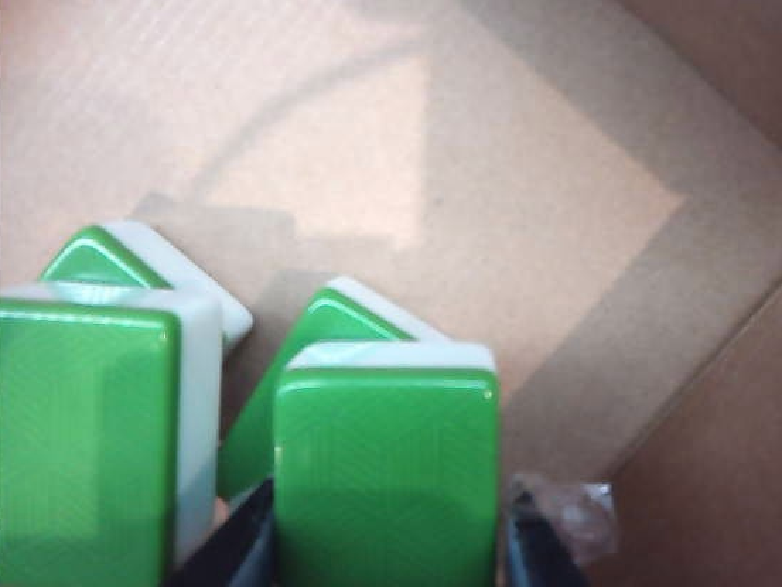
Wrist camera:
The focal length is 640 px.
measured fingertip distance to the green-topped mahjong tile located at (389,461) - 0.01m
